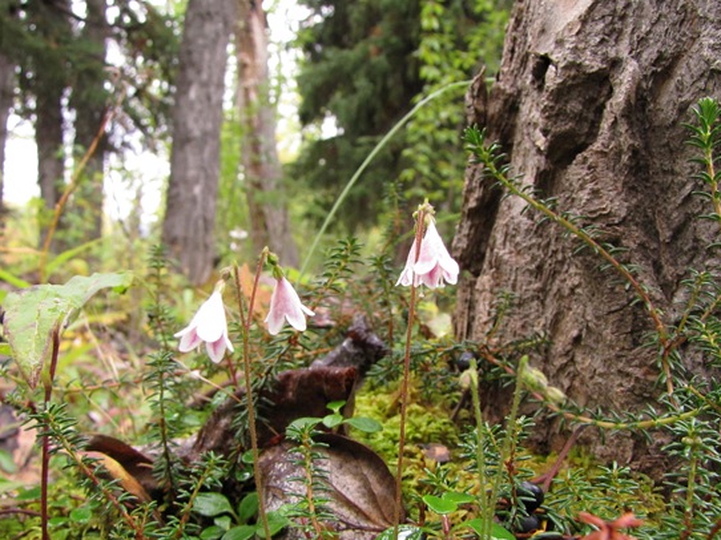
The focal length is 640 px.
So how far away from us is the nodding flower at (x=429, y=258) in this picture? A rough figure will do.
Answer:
The camera is separated from the nodding flower at (x=429, y=258) by 0.11 meters.
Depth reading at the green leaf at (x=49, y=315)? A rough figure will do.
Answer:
In camera coordinates, the green leaf at (x=49, y=315) has a depth of 0.11 meters.
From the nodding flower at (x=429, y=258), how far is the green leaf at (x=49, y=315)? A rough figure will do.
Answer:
The estimated distance from the green leaf at (x=49, y=315) to the nodding flower at (x=429, y=258) is 0.06 meters.
